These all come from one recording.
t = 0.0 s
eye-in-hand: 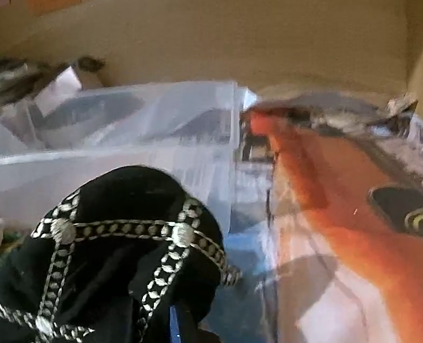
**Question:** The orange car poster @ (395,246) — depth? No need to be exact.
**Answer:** Close to 20 cm.

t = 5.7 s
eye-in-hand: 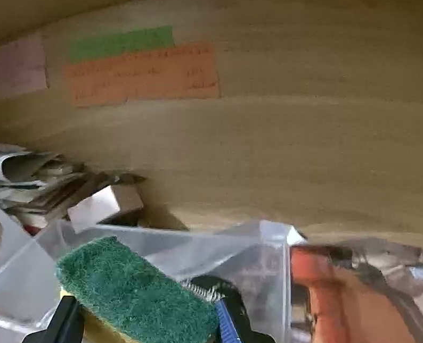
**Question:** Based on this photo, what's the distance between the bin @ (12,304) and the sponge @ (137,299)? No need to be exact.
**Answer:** 23 cm or so.

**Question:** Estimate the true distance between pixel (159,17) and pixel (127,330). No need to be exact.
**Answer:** Just about 35 cm.

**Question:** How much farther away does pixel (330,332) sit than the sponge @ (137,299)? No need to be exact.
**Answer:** 17 cm behind.

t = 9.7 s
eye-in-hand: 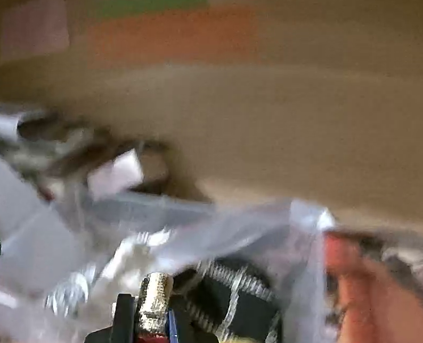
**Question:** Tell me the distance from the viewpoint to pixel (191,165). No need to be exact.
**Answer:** The camera is 41 cm from pixel (191,165).

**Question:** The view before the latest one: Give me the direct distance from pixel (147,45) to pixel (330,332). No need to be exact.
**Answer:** Around 37 cm, point to point.

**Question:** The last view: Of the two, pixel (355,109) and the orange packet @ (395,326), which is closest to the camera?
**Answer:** Closer: the orange packet @ (395,326)

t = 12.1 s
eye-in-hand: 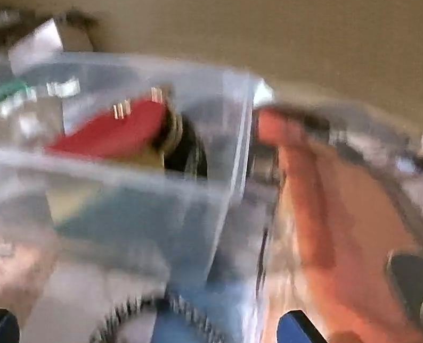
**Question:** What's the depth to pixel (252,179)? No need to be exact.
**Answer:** About 26 cm.

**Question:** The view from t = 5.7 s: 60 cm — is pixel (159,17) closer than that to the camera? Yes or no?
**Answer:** yes

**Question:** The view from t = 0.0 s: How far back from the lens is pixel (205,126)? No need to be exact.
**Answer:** Close to 38 cm.

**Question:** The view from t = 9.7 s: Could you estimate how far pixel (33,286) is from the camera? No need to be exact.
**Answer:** 26 cm from the camera.

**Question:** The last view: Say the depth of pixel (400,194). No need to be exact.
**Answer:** 27 cm or so.

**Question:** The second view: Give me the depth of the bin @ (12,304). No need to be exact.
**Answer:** About 25 cm from the camera.

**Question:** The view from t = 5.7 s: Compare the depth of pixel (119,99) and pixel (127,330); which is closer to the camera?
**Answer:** Pixel (127,330) is closest.

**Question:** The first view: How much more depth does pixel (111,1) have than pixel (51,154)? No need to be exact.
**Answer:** Pixel (111,1) is farther by 18 cm.

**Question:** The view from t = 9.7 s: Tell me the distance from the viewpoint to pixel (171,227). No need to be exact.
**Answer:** Somewhere near 35 cm.

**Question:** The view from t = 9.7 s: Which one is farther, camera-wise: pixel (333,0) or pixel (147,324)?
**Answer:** Looks like pixel (333,0).

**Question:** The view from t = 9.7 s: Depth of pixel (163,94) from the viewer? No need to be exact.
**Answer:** Close to 39 cm.

